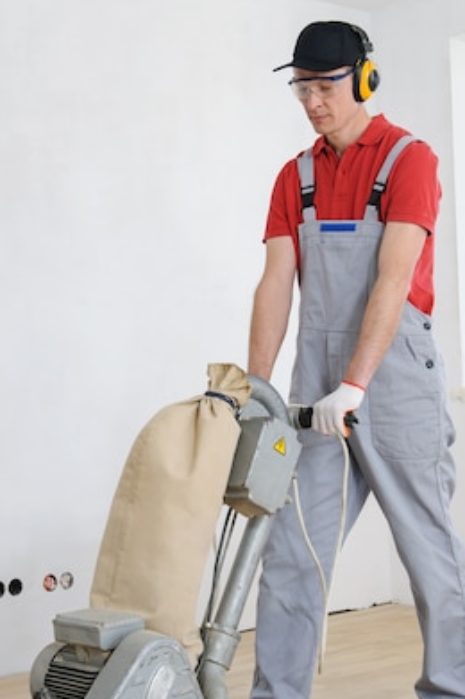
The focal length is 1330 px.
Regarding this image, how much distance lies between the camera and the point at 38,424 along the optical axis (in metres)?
3.83

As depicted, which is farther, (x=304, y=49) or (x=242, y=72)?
(x=242, y=72)

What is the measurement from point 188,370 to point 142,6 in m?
1.15

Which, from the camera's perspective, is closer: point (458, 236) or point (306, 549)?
point (306, 549)

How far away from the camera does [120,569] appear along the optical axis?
2.30 metres

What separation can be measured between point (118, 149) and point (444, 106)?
1.24 meters

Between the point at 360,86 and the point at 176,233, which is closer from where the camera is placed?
the point at 360,86

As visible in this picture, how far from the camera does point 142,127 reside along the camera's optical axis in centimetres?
415

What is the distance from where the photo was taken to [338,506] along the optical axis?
2824 millimetres

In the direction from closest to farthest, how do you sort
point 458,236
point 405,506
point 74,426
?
point 405,506 < point 74,426 < point 458,236

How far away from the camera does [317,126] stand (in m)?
2.78

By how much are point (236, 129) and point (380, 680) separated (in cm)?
190

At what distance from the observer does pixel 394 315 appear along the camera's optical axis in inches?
104

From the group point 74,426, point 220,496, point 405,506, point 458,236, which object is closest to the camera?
point 220,496

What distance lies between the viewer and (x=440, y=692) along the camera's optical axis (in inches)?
111

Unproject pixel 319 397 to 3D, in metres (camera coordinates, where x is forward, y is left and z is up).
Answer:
(2.81, -0.18, -0.10)

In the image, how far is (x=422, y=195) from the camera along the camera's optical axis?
269 cm

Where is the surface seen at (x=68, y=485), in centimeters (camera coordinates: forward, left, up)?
(389, 48, -40)

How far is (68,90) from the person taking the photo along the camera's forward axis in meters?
3.96

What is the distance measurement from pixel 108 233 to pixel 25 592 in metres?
1.11

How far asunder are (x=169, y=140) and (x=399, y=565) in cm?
175

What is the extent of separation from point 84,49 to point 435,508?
1939 millimetres

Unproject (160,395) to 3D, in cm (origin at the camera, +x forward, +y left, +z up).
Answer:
(414, 23, -15)
